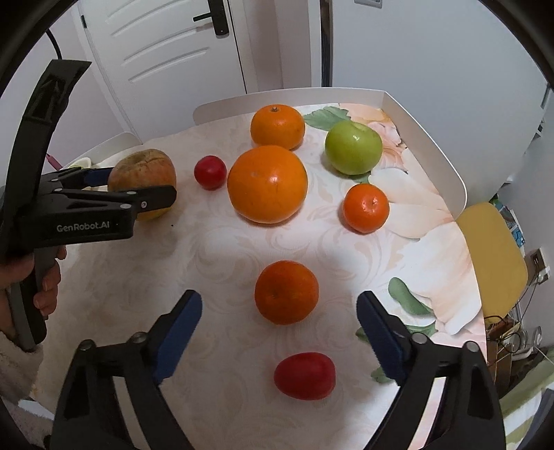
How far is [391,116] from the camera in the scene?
0.729 feet

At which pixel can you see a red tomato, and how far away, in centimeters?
[210,172], 18.2 centimeters

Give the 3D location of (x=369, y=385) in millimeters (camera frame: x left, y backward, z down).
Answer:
(-60, -103, 97)

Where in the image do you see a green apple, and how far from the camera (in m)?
(353, 147), 0.157 m

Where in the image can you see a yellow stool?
(492, 255)

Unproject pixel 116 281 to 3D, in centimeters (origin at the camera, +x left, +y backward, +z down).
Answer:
(15.4, -15.7, 4.4)

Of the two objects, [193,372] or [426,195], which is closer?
[193,372]

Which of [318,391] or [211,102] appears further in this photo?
[211,102]

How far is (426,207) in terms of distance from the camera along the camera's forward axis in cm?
16.0

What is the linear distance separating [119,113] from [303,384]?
1474 millimetres

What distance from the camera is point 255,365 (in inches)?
4.71

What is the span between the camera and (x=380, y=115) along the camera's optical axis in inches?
9.15

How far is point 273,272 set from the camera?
0.122m

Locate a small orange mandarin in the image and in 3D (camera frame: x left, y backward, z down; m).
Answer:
(286, 292), at (-0.005, -0.113, 0.031)

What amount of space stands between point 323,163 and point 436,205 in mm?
121

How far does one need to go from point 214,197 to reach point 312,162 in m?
0.103

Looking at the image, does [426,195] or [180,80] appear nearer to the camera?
[426,195]

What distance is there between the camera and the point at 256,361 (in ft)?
0.396

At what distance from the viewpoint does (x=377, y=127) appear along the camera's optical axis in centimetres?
22.5

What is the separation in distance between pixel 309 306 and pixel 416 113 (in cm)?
44.8

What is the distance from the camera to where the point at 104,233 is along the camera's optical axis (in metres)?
0.088
